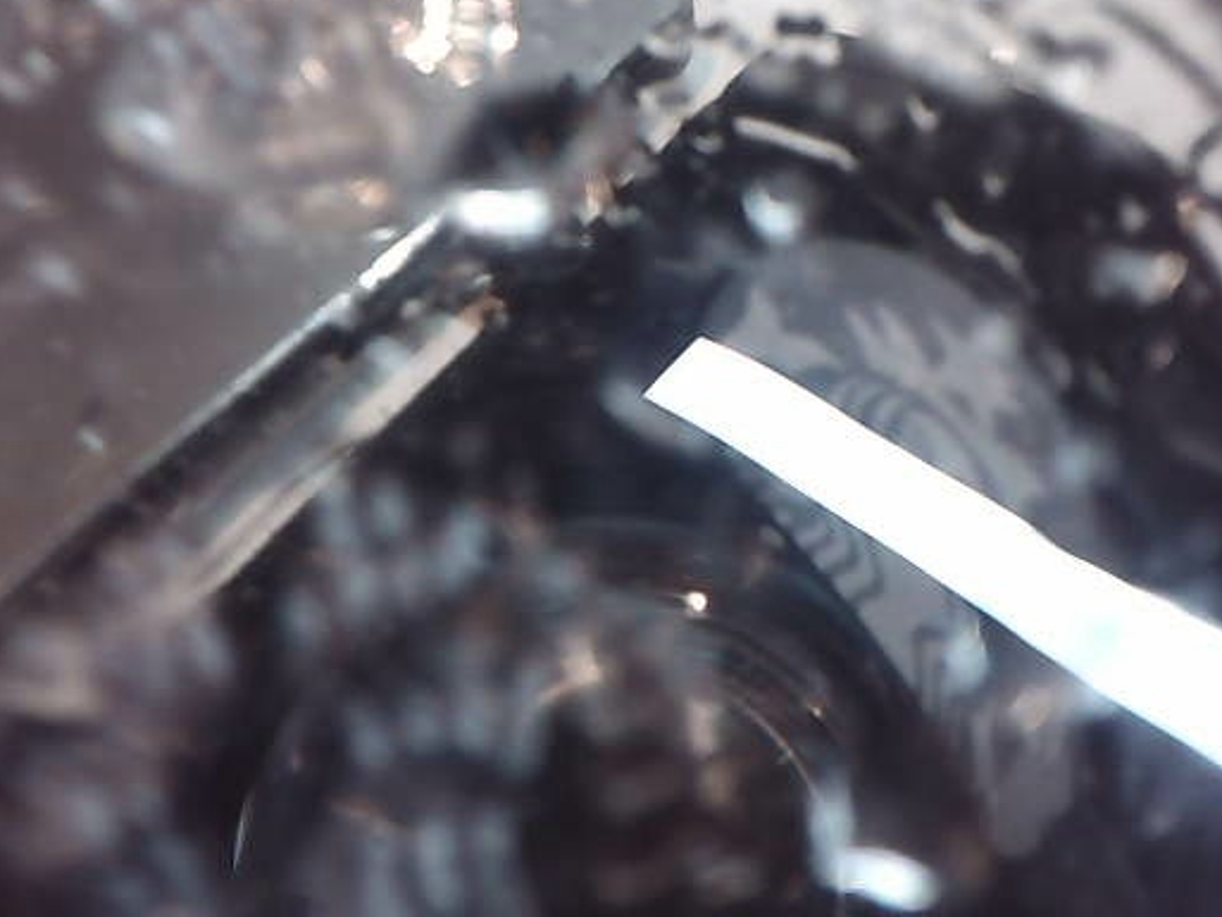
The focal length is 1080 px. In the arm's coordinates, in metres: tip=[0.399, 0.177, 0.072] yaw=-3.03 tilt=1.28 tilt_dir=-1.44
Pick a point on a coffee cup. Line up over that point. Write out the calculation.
Coffee cup: pixel (661, 370)
Where the gripper would land: (601, 897)
Error right in the image ≈ 0.007 m
Error up in the image ≈ 0.077 m
Image right, in the arm's axes = (cos(yaw), sin(yaw)) = (cos(-3.03), sin(-3.03)) = (-0.994, -0.111)
Image up, in the arm's axes = (-sin(yaw), cos(yaw)) = (0.111, -0.994)
Move = error right × image right + error up × image up = 0.007 × (-0.994, -0.111) + 0.077 × (0.111, -0.994) = (0.002, -0.077) m
Goal = tip + move = (0.399, 0.177) + (0.002, -0.077) = (0.401, 0.100) m
Length of the move = √(0.002² + (-0.077)²) = 0.077 m
Lined up to begin with (within 0.02 m)? 0.077 ≥ 0.02, so no
